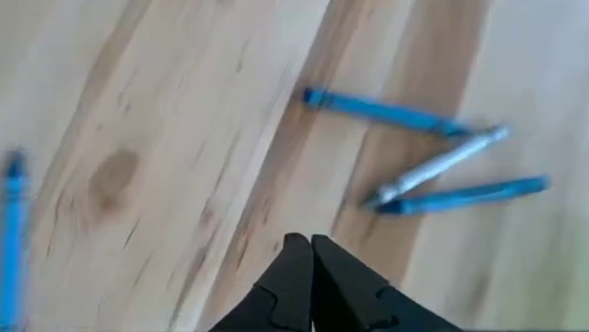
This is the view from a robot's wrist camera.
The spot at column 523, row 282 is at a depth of 20.7 centimeters.
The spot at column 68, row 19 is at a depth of 20.0 centimeters.
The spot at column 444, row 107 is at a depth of 22.0 centimeters.
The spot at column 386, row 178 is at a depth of 20.8 centimeters.
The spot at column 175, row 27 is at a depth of 20.7 centimeters.
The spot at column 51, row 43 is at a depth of 19.6 centimeters.
